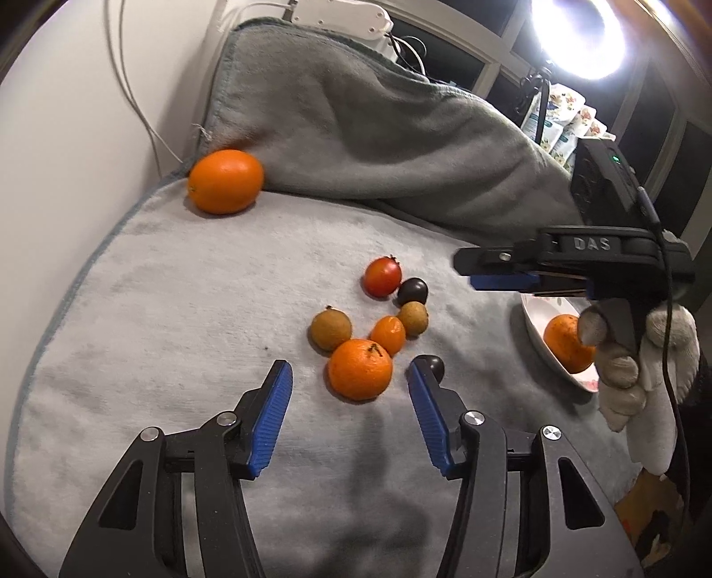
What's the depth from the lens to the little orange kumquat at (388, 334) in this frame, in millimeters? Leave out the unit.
184
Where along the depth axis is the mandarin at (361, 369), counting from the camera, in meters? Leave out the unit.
0.141
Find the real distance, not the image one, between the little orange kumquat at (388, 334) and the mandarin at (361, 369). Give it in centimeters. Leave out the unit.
4.9
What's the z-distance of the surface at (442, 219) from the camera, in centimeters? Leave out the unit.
36.9
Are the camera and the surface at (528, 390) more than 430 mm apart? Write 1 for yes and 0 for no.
0
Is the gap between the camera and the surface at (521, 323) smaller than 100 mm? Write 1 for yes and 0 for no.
0
